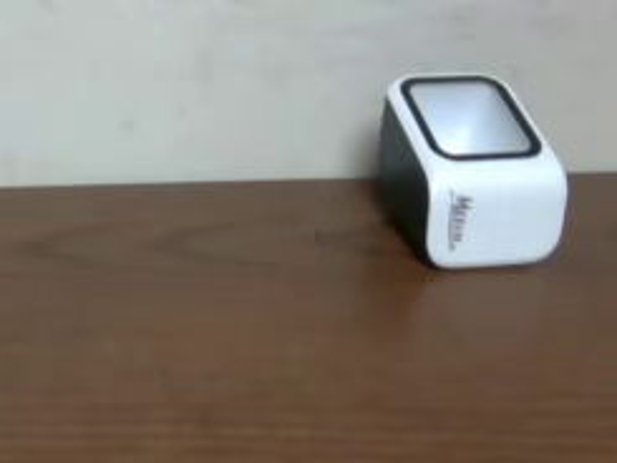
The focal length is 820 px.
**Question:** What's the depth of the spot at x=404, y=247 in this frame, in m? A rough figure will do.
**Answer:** The spot at x=404, y=247 is at a depth of 0.55 m.

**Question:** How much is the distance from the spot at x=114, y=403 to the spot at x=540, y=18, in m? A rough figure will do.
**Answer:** The estimated distance from the spot at x=540, y=18 to the spot at x=114, y=403 is 0.41 m.

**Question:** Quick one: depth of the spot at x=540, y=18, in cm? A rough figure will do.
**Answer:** The spot at x=540, y=18 is at a depth of 61 cm.

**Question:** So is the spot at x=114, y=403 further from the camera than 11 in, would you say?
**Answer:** yes

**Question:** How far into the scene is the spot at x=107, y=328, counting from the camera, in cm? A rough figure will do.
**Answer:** The spot at x=107, y=328 is at a depth of 43 cm.

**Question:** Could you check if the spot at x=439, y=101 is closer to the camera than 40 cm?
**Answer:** no

